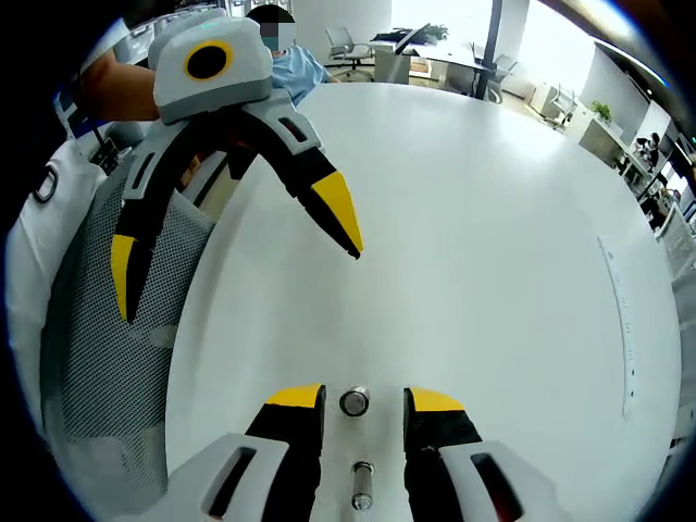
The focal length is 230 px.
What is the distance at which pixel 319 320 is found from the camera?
18.6 cm

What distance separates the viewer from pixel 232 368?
168 millimetres

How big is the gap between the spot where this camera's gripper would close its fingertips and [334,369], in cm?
4.9

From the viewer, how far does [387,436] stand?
0.144 metres

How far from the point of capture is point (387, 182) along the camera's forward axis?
253 mm

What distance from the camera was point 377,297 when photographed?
19.3 centimetres

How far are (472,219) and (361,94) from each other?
402mm

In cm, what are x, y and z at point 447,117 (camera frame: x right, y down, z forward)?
(17.3, -30.9, 34.1)

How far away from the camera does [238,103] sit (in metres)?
0.100

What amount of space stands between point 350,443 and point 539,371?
18.2 cm

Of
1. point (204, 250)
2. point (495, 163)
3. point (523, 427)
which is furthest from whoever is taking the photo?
point (495, 163)

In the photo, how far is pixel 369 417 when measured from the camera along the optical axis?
152 mm

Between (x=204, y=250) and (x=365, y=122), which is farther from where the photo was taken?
(x=365, y=122)

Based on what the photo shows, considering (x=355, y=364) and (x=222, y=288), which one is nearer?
(x=355, y=364)

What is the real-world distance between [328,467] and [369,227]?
0.218m

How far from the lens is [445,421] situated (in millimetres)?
71

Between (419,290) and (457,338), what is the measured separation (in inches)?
2.09

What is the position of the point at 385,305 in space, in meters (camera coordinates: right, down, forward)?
(0.023, 0.022, 0.190)

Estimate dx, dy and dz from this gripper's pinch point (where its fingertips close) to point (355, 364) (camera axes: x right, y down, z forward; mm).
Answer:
(-6, 5, 44)

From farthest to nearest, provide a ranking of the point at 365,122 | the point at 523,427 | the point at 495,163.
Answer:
the point at 365,122, the point at 495,163, the point at 523,427

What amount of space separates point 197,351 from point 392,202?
251 millimetres

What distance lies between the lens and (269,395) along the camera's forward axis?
6.26 inches

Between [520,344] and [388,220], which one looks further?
[388,220]

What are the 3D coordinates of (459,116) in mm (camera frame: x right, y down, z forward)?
(205, -326, 348)

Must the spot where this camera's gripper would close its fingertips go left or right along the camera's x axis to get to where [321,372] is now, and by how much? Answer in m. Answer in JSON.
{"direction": "left", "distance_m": 0.032}

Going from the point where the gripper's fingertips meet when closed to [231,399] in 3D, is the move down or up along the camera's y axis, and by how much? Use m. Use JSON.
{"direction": "down", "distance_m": 0.041}

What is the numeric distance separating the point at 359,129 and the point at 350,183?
0.137m
